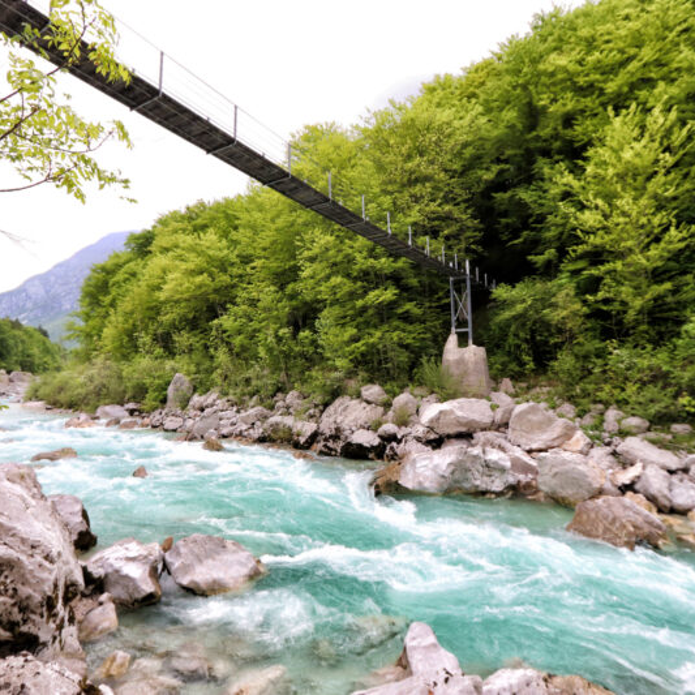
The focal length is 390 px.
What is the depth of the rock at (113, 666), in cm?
332.4
